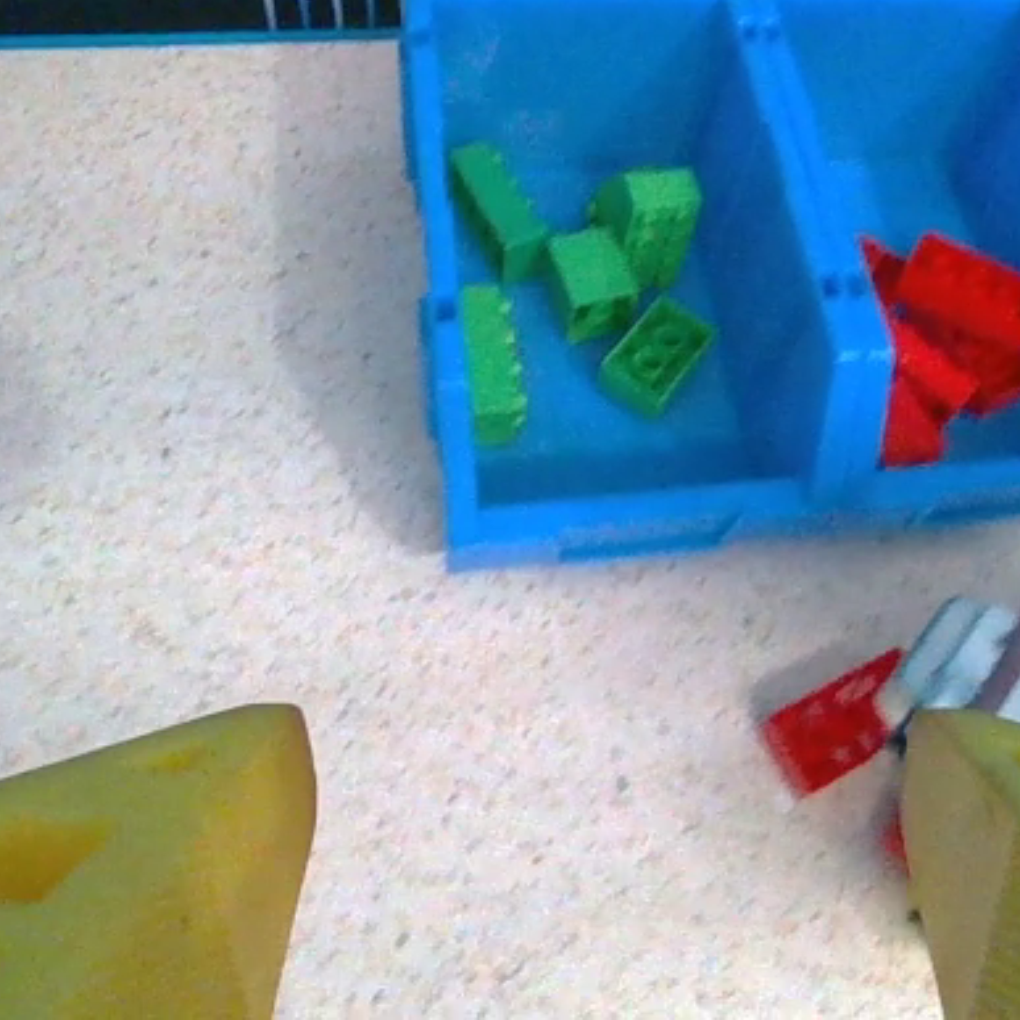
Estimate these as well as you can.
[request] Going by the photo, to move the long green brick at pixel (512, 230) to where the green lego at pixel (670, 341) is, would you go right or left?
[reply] Right
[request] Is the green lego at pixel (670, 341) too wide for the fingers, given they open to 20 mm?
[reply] Yes
